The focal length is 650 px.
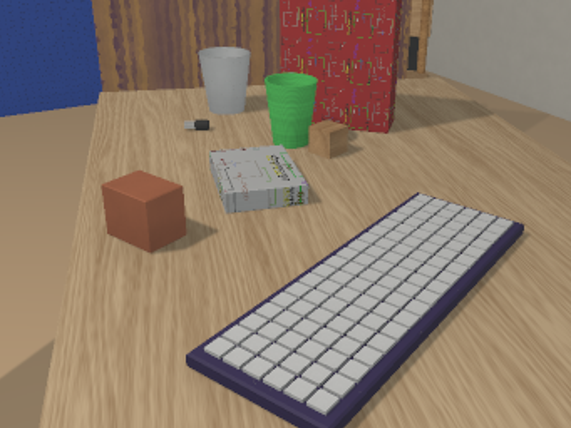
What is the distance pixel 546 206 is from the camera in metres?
0.740

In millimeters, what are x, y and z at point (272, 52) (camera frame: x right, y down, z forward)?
(-28, -339, 1365)

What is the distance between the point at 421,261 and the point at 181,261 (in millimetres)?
228

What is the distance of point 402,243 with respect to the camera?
634 mm

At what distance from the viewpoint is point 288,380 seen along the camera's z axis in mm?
465

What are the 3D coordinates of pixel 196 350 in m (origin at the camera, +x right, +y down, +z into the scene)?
(-0.065, 0.101, 0.501)

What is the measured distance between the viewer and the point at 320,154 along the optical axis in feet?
2.883

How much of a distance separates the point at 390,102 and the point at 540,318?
1.570 feet

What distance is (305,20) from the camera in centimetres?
92.1

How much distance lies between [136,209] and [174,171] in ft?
0.654

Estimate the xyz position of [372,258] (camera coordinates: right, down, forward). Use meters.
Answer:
(0.082, 0.041, 0.609)

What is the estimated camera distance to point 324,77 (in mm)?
950

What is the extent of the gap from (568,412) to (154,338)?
12.45 inches

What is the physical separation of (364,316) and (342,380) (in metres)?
0.081

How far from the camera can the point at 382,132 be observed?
96.1 cm

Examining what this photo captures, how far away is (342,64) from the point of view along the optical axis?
36.72 inches

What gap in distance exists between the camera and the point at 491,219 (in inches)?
26.58
